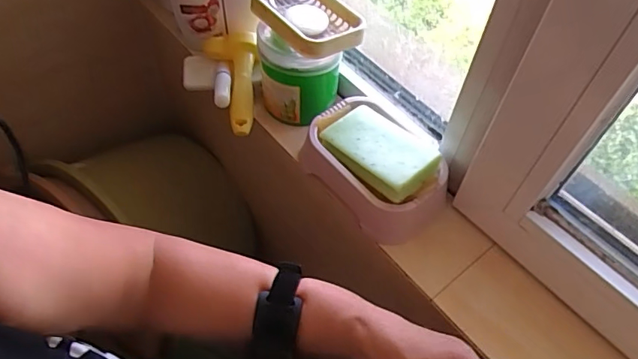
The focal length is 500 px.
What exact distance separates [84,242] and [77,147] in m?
0.526

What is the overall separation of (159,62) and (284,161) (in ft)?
0.854

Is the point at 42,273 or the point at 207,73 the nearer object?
the point at 42,273

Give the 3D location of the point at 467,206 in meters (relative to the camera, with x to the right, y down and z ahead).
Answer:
(0.150, 0.027, 0.506)

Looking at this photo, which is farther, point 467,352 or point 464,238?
point 464,238

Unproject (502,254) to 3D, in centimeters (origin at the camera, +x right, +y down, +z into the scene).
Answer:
(18.7, 7.7, 51.0)

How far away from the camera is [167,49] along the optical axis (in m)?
0.806

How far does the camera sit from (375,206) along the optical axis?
0.481 m

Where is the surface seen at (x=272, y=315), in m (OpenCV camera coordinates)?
(-0.037, 0.108, 0.397)

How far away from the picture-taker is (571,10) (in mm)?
381

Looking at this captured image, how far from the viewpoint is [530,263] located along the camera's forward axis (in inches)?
19.07

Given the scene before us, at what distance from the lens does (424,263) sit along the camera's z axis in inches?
19.73

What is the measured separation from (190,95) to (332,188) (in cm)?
42.2

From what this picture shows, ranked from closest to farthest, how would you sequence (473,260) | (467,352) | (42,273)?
(42,273) < (467,352) < (473,260)

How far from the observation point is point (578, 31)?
1.289 feet

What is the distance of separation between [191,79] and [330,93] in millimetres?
170

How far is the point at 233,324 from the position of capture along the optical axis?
1.308 ft

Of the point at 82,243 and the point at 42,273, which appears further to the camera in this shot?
the point at 82,243

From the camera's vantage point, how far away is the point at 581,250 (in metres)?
0.440

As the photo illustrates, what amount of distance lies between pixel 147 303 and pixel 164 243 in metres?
0.052

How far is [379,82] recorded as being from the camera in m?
0.599

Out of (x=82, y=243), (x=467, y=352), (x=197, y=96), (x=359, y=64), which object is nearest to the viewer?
(x=82, y=243)

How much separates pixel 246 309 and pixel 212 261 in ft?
0.160
